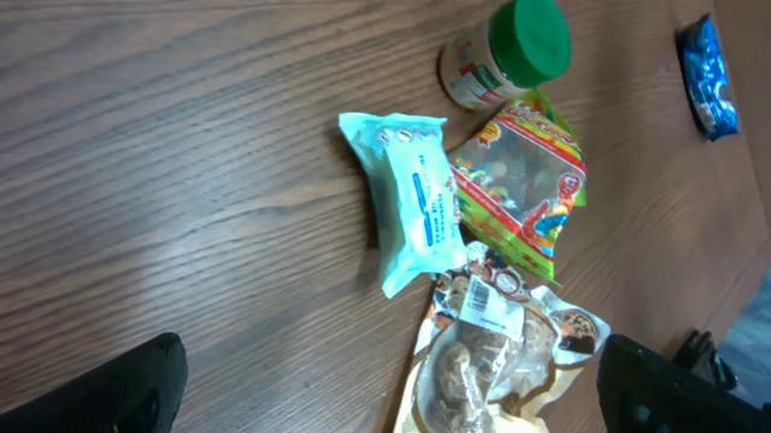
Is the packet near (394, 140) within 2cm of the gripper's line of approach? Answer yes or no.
Yes.
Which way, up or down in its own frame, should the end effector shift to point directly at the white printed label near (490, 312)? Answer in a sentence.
For pointing at the white printed label near (490, 312), the required vertical shift in the tool frame is down.
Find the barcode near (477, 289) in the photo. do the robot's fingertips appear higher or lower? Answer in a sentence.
In the photo, the robot's fingertips appear lower than the barcode near (477, 289).
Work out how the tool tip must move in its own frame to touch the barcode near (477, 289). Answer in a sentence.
In gripper coordinates, the offset from the fingertips to the barcode near (477, 289) is 7.2cm right, 11.5cm down and 18.3cm forward.
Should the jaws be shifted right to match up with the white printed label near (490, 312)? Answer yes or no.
Yes.
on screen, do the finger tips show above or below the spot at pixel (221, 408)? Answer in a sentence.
In the camera image, the finger tips are above the spot at pixel (221, 408).
